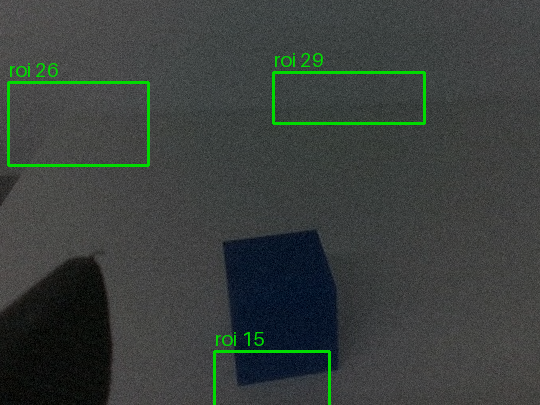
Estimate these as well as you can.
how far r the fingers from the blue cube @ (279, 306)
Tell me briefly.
216 mm.

